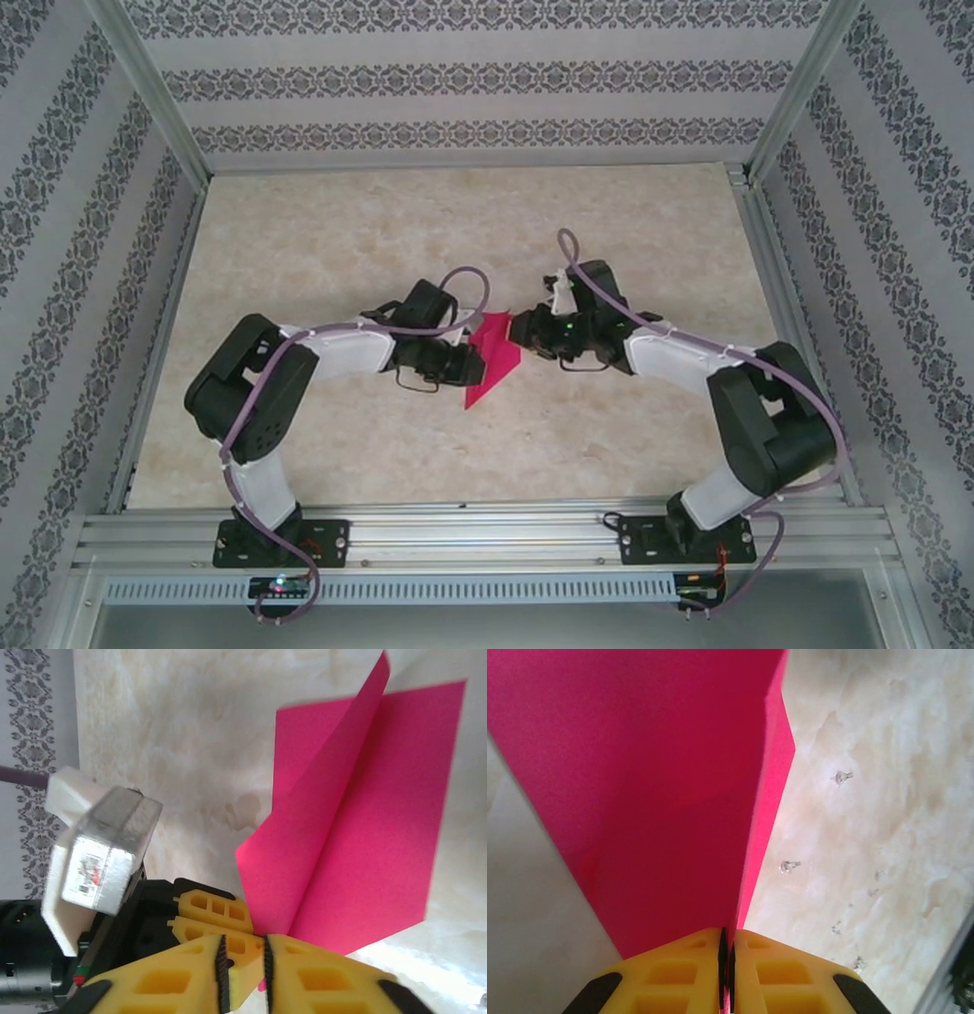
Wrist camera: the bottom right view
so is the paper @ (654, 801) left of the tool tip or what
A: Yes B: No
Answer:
A
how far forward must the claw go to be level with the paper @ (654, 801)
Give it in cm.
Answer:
1.7 cm
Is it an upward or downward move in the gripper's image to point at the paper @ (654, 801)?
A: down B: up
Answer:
B
